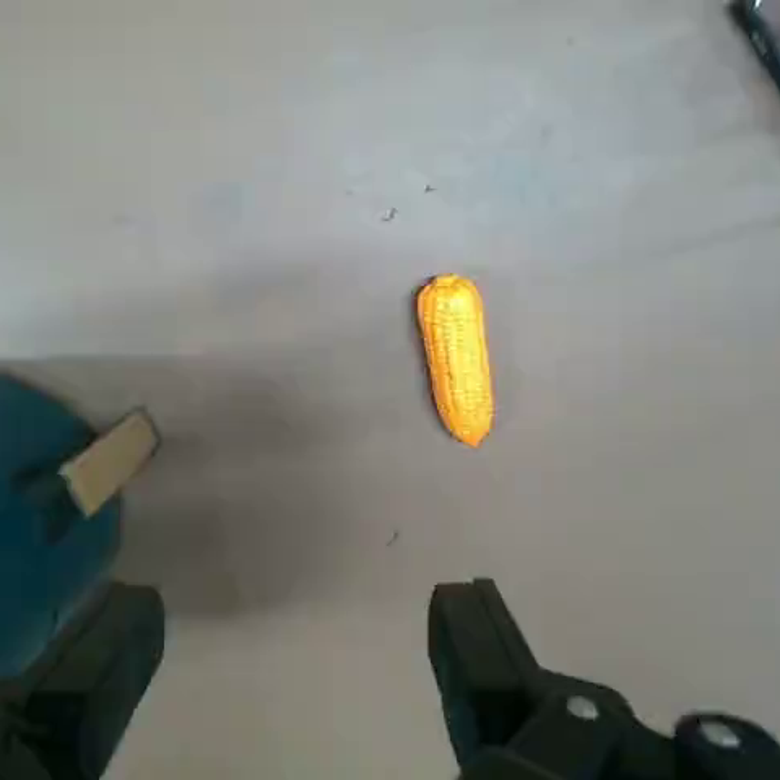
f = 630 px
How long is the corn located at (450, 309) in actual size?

129 millimetres

